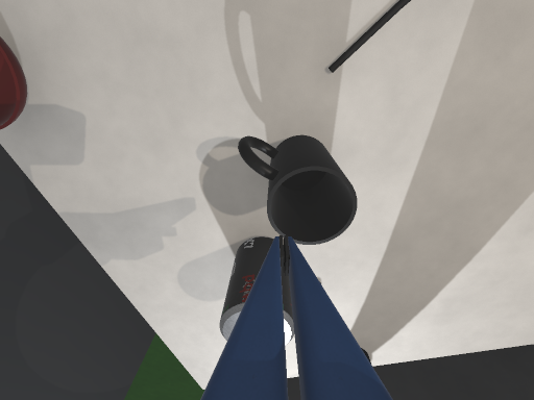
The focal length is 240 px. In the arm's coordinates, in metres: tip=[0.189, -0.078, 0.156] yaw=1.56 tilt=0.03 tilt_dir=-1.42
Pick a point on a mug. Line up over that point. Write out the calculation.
Mug: pixel (302, 195)
Spot straight below the gripper: (280, 172)
Error right in the picture: about 0.025 m
Error up in the picture: about -0.021 m
Picture right, in the arm's axes = (cos(yaw), sin(yaw)) = (cos(1.56), sin(1.56)) = (0.011, 1.000)
Picture up, in the arm's axes = (-sin(yaw), cos(yaw)) = (-1.000, 0.011)
Move = error right * picture right + error up * picture up = 0.025 * (0.011, 1.000) + (-0.021) * (-1.000, 0.011) = (0.021, 0.025) m
New position = tip + move = (0.189, -0.078) + (0.021, 0.025) = (0.210, -0.053) m
Distance to move = sqrt(0.021^2 + 0.025^2) = 0.033 m
Lined up to begin with (within 0.02 m)? 0.033 >= 0.02, so no
